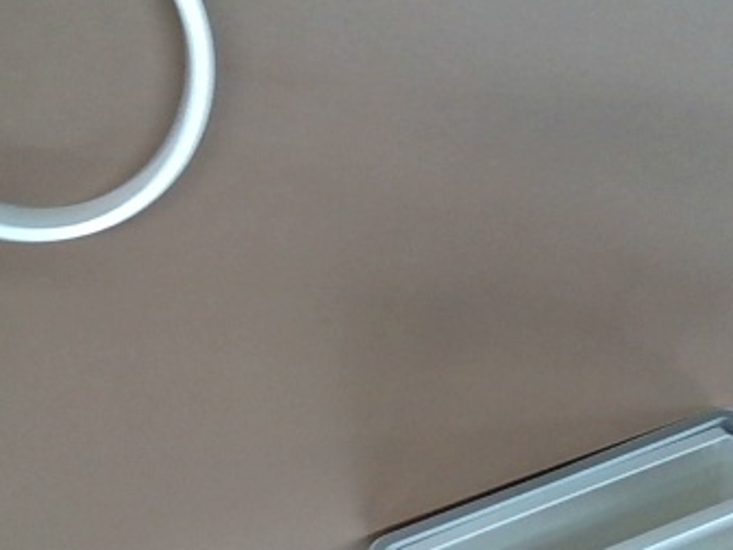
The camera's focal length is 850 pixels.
the spot at pixel (712, 372) depth value - 23.7 inches.
depth to the spot at pixel (725, 431) - 23.6 inches.
larger camera distance the spot at pixel (444, 542) or the spot at pixel (244, 168) - The spot at pixel (444, 542).
camera-to-spot at pixel (475, 535) distance - 22.0 inches.
proximity winner the spot at pixel (196, 1) vs the spot at pixel (697, 279) - The spot at pixel (196, 1).
the spot at pixel (244, 168)–the spot at pixel (475, 535) distance - 11.5 inches.
the spot at pixel (196, 1) to the spot at pixel (725, 431) straight line - 17.8 inches.
